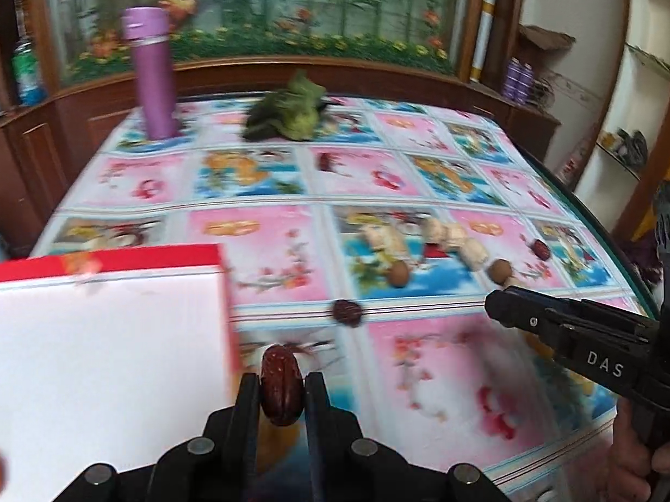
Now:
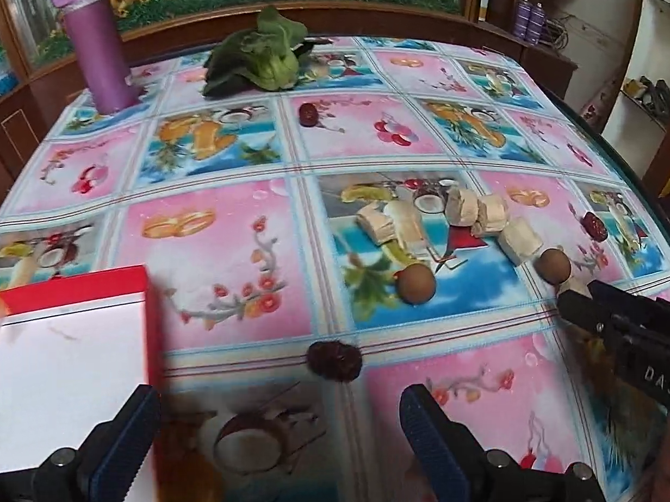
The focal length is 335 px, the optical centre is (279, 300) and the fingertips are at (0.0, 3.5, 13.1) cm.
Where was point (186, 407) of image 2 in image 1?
[243, 339]
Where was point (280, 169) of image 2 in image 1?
[304, 198]
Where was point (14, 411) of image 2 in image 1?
[92, 345]
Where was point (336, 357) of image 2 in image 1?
[351, 311]
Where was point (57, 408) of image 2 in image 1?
[137, 341]
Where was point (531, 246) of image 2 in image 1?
[481, 256]
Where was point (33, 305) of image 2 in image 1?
[121, 266]
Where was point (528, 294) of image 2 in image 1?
[479, 289]
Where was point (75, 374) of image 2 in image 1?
[155, 317]
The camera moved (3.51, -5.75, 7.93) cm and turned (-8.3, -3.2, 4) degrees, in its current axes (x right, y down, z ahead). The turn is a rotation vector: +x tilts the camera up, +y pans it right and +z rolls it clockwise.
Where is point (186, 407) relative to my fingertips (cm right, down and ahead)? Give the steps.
Same point in image 1: (243, 339)
Lens distortion: small
Corrected for the turn = (243, 339) rotated by (8.3, 3.2, -4) degrees = (263, 292)
Disparity in y = 292 − 407 = -115 px
Pixels from centre = 292 − 300 = -8 px
Depth = (focal length × move down − pixels from centre × move ahead) / disparity = (335 × (-5.75) − (-8) × 7.93) / (-115) = (-1926.25 − (-63.44)) / (-115) = -1862.81 / (-115) = 16.2 cm
Right of the camera ≈ -4.8 cm
Down from the camera ≈ 5.6 cm
Offset = (right, down, depth) − fingertips = (-4.8, 5.6, 16.2) − (0.0, 3.5, 13.1) = (-4.8, 2.1, 3.1) cm
Would closing now pinch that exact spot? no
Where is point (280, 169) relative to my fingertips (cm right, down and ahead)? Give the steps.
Same point in image 1: (304, 198)
Lens distortion: small
Corrected for the turn = (304, 198) rotated by (8.3, 3.2, -4) degrees = (316, 139)
Disparity in x = 316 − 280 = 36 px
Pixels from centre = 316 − 279 = 37 px
Depth = (focal length × move right − pixels from centre × move ahead) / disparity = (335 × 3.51 − 37 × 7.93) / 36 = (1175.85 − 293.41) / 36 = 882.44 / 36 = 24.5 cm
Right of the camera ≈ 0.1 cm
Down from the camera ≈ -10.2 cm
Offset = (right, down, depth) − fingertips = (0.1, -10.2, 24.5) − (0.0, 3.5, 13.1) = (0.1, -13.7, 11.4) cm
Would closing now pinch that exact spot? no
